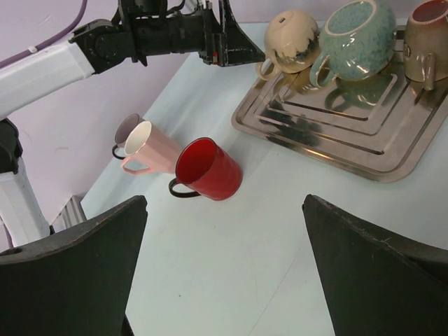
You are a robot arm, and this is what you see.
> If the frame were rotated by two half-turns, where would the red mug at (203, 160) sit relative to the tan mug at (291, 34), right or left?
left
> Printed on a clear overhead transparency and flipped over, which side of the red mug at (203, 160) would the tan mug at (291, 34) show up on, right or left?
left
